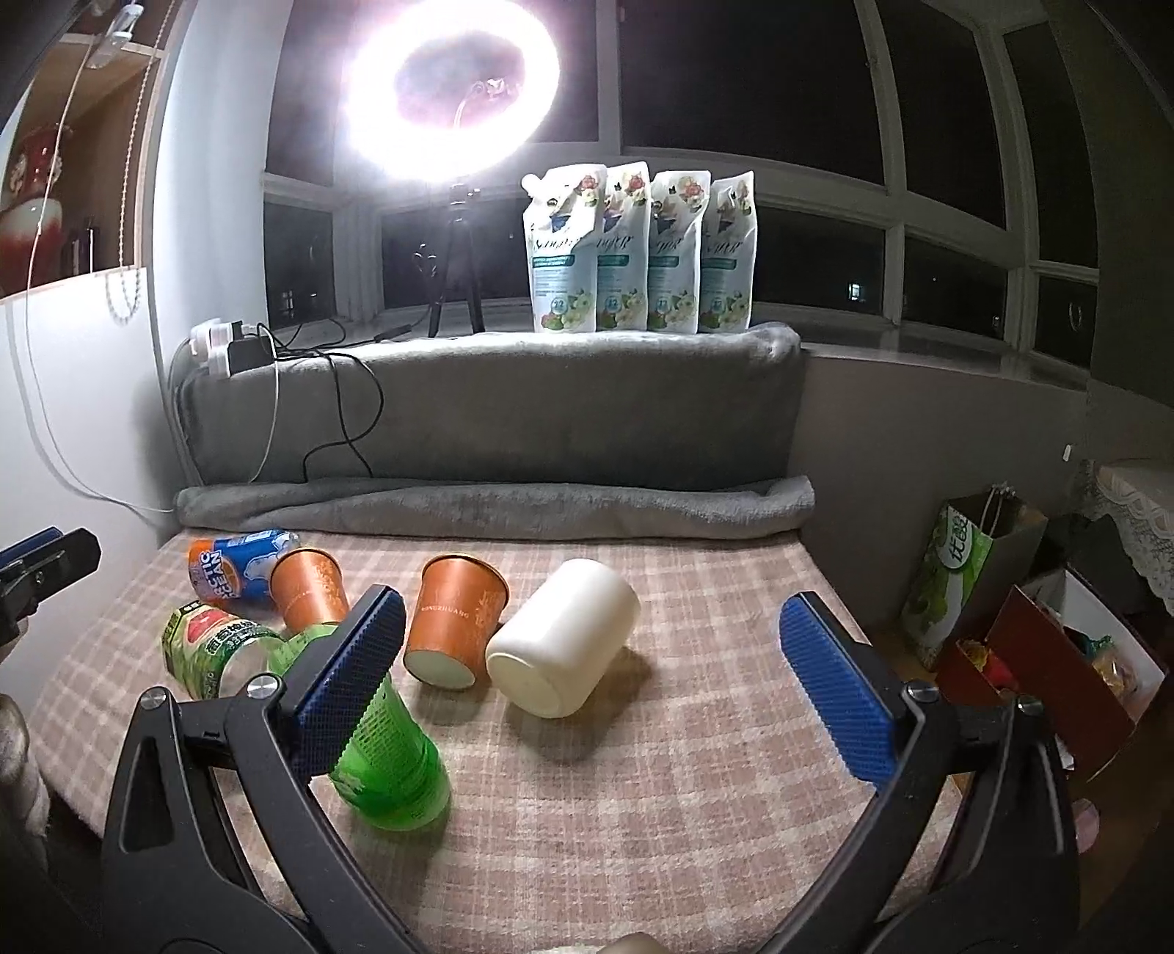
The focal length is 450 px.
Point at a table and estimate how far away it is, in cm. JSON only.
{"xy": [661, 771], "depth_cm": 22.1}
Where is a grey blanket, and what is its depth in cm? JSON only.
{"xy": [492, 412], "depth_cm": 46.7}
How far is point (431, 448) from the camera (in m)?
0.481
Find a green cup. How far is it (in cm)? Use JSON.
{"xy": [386, 756], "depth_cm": 16.4}
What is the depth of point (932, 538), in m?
0.522
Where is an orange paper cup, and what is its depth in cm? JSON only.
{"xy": [456, 621], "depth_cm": 28.1}
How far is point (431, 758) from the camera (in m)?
0.188
